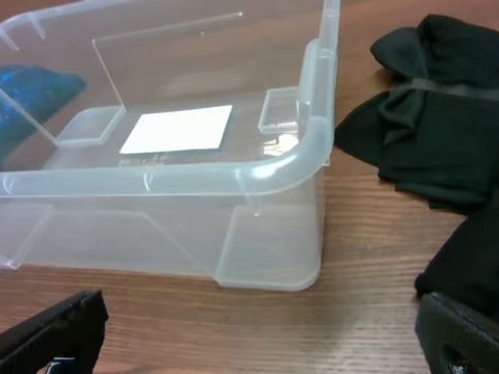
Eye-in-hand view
Question: Can you see if the black garments @ (472,135) is left of the fingertips?
Answer: no

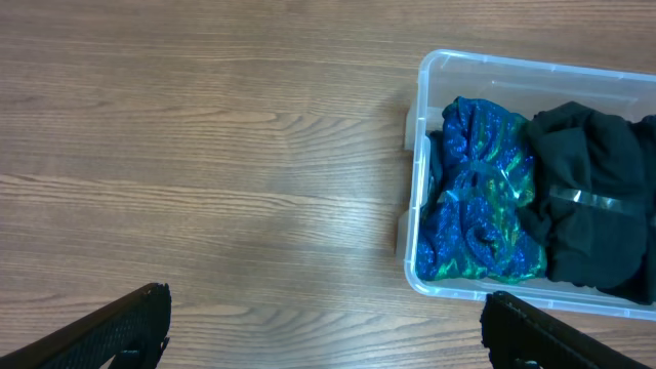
Question: Can you see if the container @ (415,206) is left of the fingertips?
Answer: no

